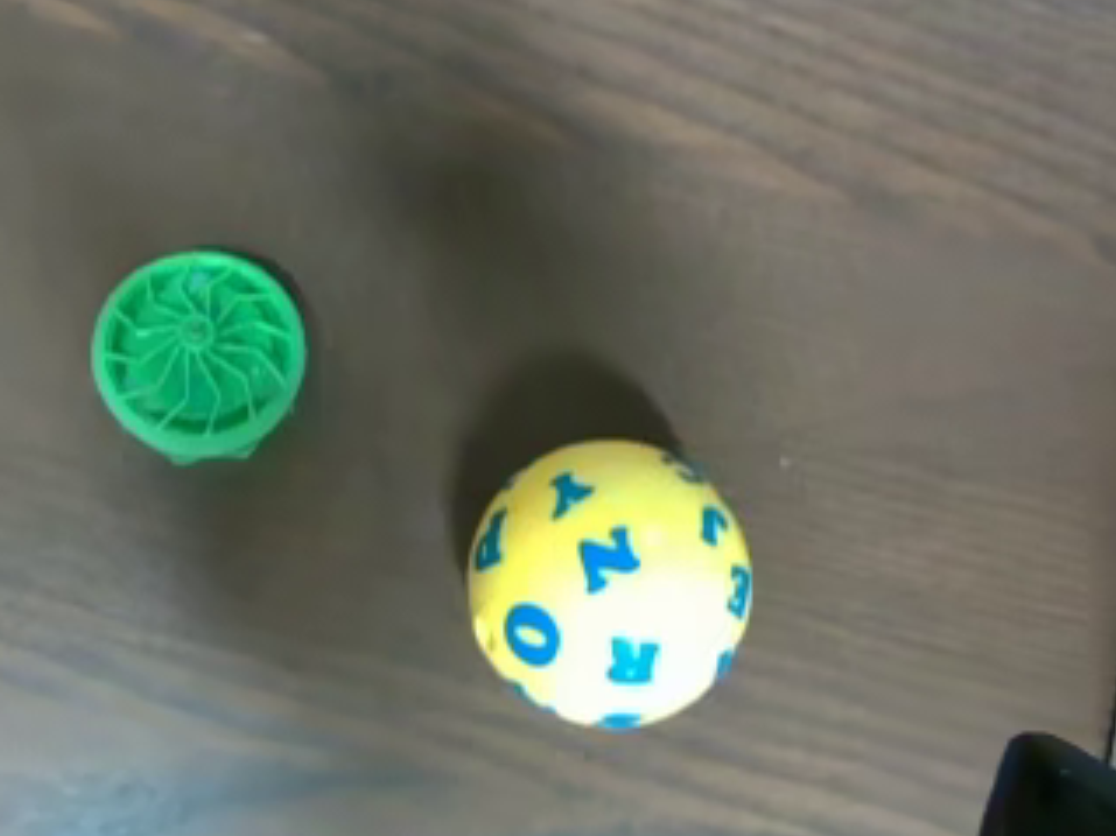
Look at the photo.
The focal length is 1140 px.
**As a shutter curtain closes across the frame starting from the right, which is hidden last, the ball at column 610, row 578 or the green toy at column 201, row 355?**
the green toy

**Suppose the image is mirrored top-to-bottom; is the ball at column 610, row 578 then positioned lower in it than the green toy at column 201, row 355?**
no

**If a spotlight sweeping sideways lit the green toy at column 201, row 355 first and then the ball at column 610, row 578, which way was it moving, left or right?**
right

